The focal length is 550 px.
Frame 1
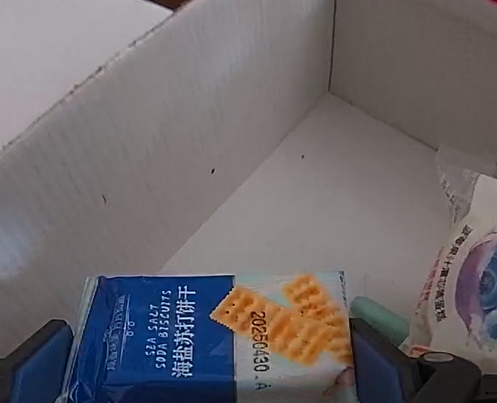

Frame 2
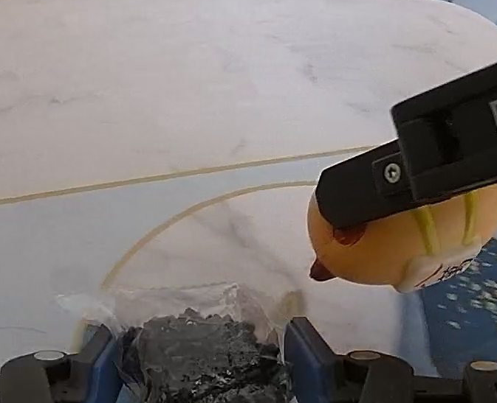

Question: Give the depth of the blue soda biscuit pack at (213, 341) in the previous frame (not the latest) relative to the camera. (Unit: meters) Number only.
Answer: 0.135

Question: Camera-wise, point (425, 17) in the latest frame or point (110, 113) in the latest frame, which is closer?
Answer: point (110, 113) in the latest frame

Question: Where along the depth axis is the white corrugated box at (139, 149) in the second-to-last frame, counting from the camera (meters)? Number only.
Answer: 0.182

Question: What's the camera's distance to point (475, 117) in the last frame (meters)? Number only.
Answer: 0.088

